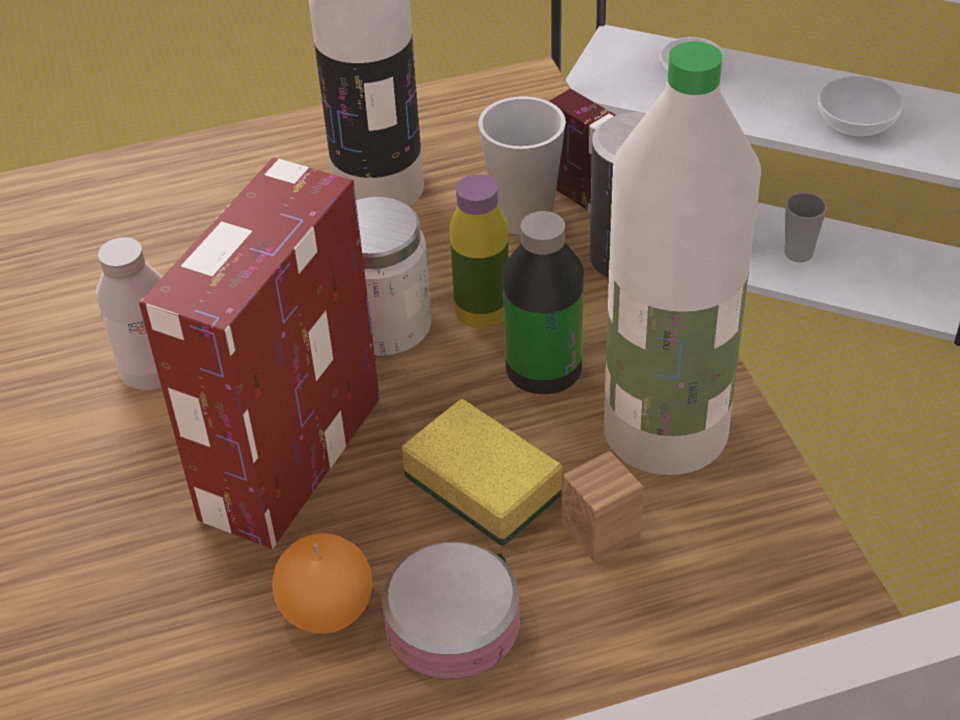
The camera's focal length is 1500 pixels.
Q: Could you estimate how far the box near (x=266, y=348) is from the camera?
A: 35.7 inches
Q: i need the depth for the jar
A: 41.9 inches
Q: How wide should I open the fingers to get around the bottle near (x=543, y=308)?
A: 2.2 inches
